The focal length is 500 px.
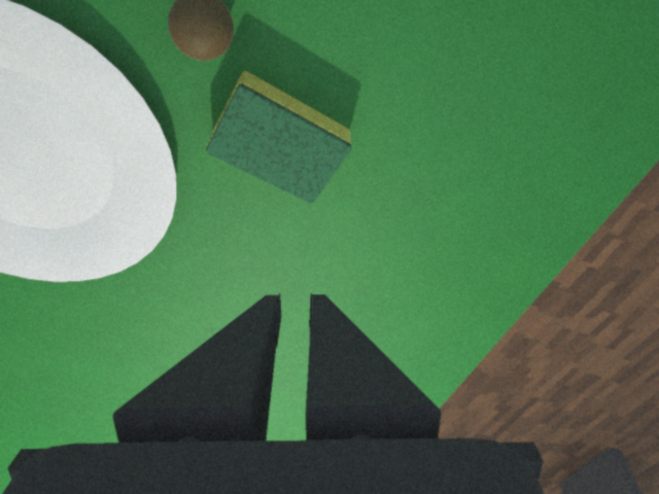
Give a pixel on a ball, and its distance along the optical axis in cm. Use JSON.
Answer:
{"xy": [201, 28], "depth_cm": 31.4}

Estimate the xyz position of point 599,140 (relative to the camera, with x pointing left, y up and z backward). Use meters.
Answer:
(-0.226, 0.089, -0.415)

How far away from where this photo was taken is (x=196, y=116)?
396 mm

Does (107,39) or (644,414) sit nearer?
(107,39)

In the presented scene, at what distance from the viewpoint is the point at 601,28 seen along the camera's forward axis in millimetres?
358

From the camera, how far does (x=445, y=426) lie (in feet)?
7.929

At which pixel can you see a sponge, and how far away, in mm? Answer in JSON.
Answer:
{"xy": [278, 139], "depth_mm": 375}

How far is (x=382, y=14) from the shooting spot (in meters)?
0.350

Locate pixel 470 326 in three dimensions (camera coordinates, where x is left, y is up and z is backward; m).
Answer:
(-0.159, -0.090, -0.561)

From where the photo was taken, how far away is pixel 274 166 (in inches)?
15.35

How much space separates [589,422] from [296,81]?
2.603 metres

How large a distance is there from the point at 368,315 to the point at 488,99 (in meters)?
0.261

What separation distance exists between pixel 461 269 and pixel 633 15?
0.835ft

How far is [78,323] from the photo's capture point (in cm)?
54.7

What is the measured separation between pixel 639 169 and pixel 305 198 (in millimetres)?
294

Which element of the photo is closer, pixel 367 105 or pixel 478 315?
pixel 367 105

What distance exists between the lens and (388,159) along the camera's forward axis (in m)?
0.423

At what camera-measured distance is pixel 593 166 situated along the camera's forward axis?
1.414ft

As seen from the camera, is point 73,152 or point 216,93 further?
point 73,152

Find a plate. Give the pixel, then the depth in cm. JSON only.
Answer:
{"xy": [74, 157], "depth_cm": 41.3}
